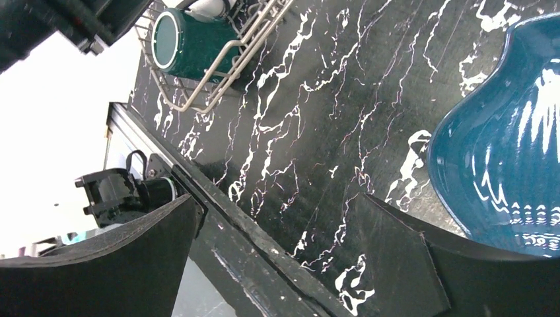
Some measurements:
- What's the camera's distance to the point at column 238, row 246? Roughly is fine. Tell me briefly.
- From the lens, the point at column 238, row 246 is about 17 inches away.
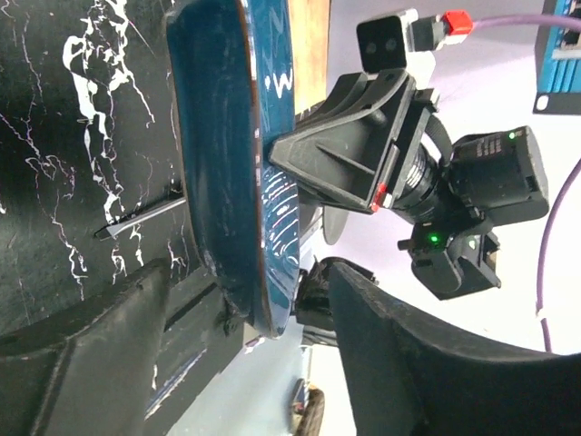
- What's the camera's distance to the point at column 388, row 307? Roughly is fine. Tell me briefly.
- From the lens, the point at column 388, row 307 is about 4 inches away.
